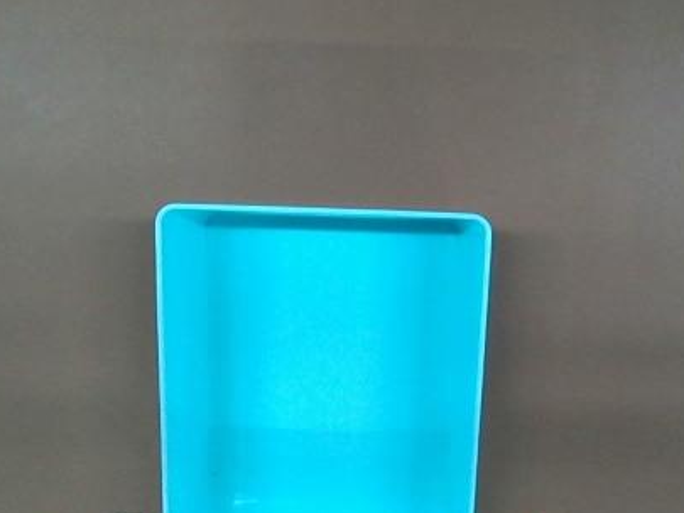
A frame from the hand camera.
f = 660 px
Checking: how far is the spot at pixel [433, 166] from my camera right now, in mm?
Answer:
The spot at pixel [433, 166] sits about 554 mm away.
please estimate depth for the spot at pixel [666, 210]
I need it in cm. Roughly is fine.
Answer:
55 cm, roughly.
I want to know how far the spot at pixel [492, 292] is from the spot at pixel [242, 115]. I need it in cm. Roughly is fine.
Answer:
About 26 cm.
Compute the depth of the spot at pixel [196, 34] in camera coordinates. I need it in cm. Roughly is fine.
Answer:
Roughly 55 cm.
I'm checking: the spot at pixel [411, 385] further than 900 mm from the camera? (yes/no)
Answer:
no
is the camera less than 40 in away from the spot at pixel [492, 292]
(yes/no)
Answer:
yes
